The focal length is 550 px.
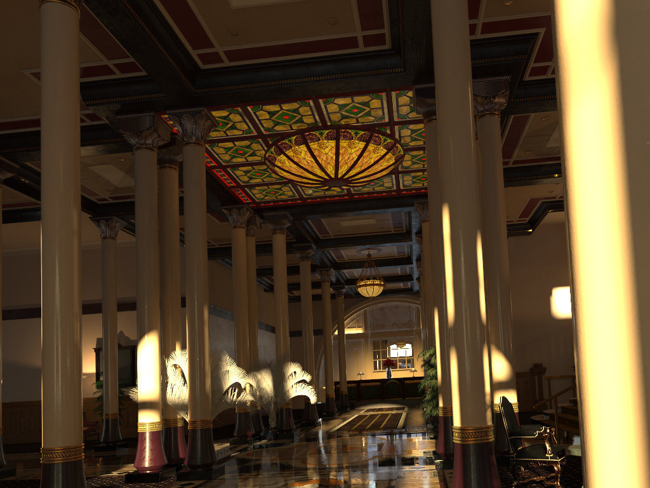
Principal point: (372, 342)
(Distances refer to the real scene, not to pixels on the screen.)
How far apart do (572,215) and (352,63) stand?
8205mm

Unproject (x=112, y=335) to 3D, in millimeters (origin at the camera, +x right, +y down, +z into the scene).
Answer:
(-6468, -167, 13913)

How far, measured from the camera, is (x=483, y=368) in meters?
4.94

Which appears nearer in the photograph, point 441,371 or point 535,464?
point 535,464

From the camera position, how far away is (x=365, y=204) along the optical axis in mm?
14734

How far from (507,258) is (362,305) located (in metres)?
22.1

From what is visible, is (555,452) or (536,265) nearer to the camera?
(555,452)

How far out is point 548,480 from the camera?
6.92 m

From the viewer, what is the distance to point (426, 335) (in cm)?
1747

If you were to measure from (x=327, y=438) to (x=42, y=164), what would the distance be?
9356 mm

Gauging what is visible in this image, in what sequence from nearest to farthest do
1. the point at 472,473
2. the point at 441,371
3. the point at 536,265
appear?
1. the point at 472,473
2. the point at 441,371
3. the point at 536,265

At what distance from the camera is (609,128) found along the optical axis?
0.95m

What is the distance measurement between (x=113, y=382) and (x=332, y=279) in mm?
12317

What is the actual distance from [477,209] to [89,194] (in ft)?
37.8

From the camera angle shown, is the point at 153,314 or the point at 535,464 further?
the point at 153,314

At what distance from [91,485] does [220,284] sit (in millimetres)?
12875

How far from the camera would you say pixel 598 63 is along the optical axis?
3.18ft

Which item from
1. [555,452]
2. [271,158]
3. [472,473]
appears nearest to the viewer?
[472,473]

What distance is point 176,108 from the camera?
880 cm

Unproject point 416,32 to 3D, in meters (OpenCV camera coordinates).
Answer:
(0.57, -4.07, 7.24)

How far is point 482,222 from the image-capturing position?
9.27m

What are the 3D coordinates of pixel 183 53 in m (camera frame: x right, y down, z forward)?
(-2.68, -4.09, 7.82)

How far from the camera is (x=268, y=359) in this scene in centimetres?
2687
